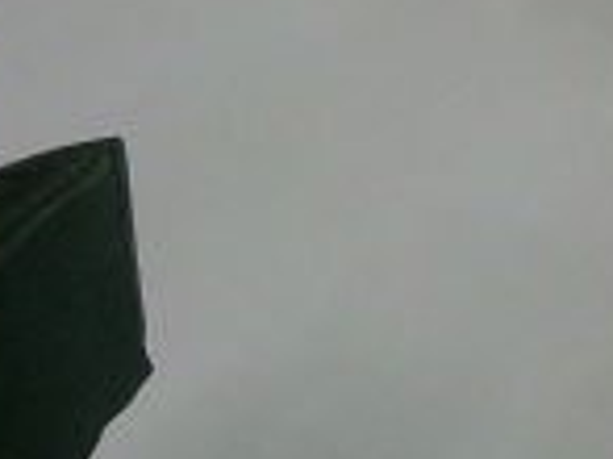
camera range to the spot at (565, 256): 28.2 centimeters
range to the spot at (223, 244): 29.3 centimeters
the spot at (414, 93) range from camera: 33.7 centimeters
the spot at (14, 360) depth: 7.7 centimeters
